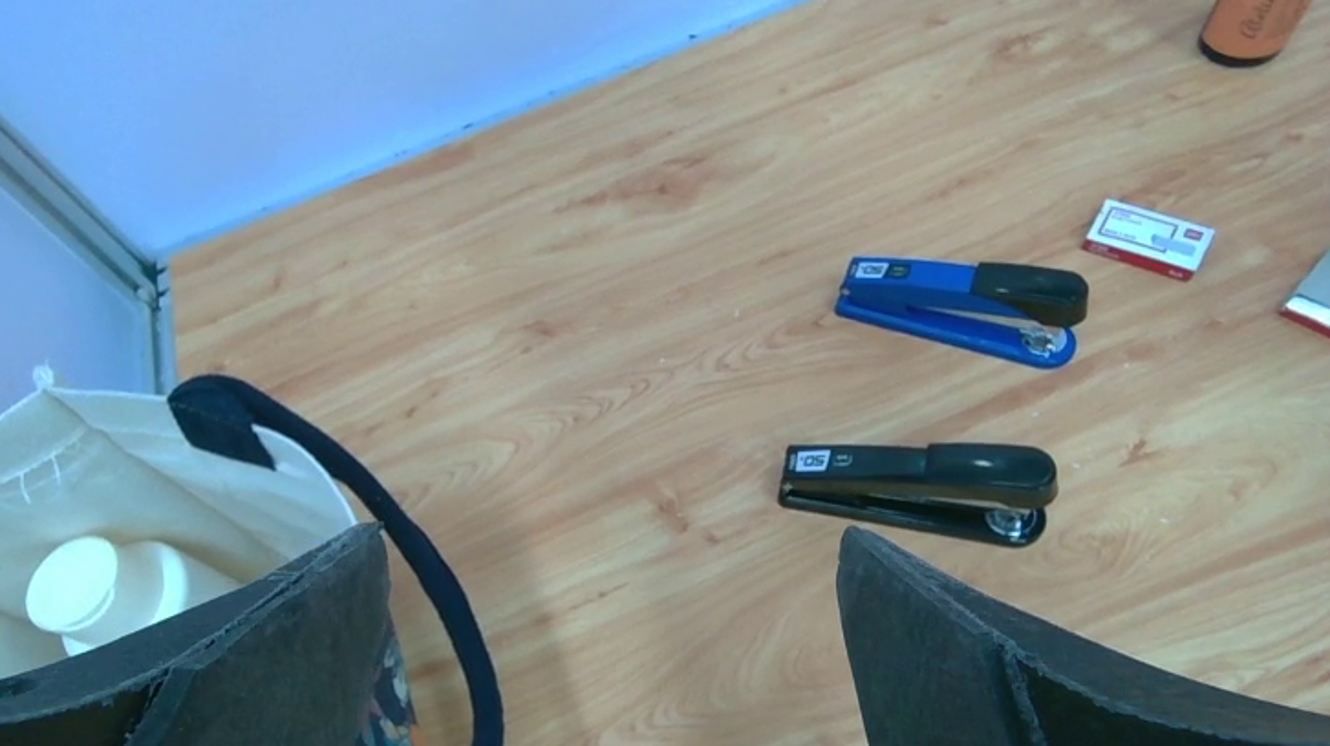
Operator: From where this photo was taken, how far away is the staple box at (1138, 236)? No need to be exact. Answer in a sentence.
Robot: In camera coordinates, the staple box at (1138, 236) has a depth of 53 cm.
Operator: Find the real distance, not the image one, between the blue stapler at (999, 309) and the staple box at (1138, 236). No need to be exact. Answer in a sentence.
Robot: The estimated distance from the staple box at (1138, 236) to the blue stapler at (999, 309) is 13 cm.
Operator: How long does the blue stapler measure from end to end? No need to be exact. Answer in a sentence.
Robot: Measured along its longest side, the blue stapler is about 14 cm.
